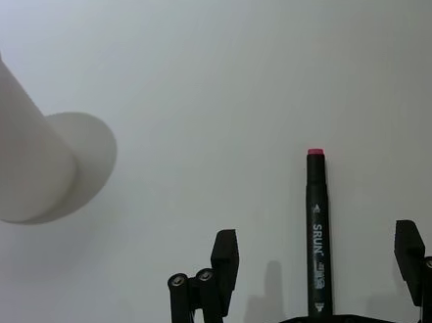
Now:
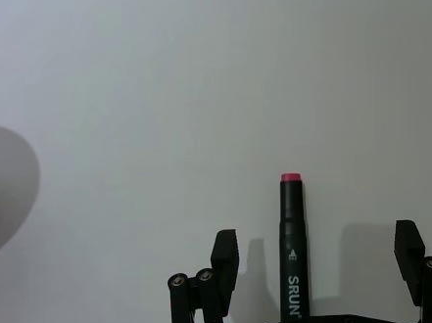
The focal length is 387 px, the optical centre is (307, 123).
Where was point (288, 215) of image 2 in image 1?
[313, 180]
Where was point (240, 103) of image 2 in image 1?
[274, 99]
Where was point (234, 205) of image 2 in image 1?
[269, 176]
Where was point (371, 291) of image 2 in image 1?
[383, 245]
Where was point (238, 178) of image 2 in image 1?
[272, 156]
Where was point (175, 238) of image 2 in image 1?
[222, 201]
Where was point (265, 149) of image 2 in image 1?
[294, 134]
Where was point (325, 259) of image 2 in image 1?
[344, 220]
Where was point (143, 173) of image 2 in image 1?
[196, 152]
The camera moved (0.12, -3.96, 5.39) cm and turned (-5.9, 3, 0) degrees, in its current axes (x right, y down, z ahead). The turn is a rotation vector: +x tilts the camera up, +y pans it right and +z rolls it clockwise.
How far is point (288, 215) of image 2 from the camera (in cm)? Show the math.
In image 1: (313, 180)
Lens distortion: small
With the camera's turn undone = (313, 180) rotated by (5.9, -3, 0) degrees = (293, 140)
Disparity in y = 140 − 215 = -75 px
Pixels from centre = 140 − 123 = 17 px
Depth = (focal length × move down − pixels from centre × move ahead) ÷ disparity = (387 × (-3.96) − 17 × 5.39) ÷ (-75) = (-1532.52 − 91.63) ÷ (-75) = -1624.15 ÷ (-75) = 21.7 cm
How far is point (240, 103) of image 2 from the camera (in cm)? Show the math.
In image 1: (274, 99)
Lens distortion: small
With the camera's turn undone = (274, 99) rotated by (5.9, -3, 0) degrees = (253, 58)
Disparity in y = 58 − 103 = -45 px
Pixels from centre = 58 − 123 = -65 px
Depth = (focal length × move down − pixels from centre × move ahead) ÷ disparity = (387 × (-3.96) − (-65) × 5.39) ÷ (-45) = (-1532.52 − (-350.35)) ÷ (-45) = -1182.17 ÷ (-45) = 26.3 cm
